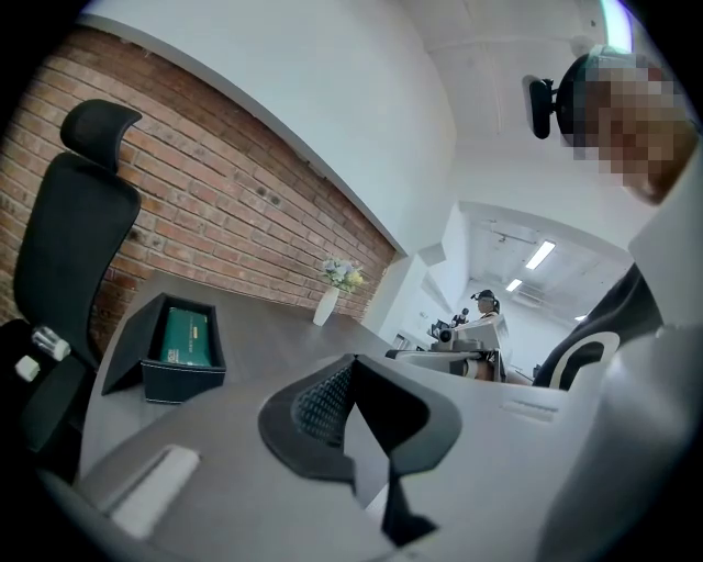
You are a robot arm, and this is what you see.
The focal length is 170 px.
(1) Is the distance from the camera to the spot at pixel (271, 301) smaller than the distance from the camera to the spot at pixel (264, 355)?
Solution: no
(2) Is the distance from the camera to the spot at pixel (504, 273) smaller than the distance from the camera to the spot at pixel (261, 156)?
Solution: no
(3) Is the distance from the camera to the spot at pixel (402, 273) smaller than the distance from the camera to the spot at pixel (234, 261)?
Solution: no
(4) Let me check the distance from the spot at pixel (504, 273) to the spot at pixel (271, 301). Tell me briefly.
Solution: About 479.5 centimetres apart.
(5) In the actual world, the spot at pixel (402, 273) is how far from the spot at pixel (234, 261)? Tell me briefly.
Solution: Roughly 111.0 centimetres.
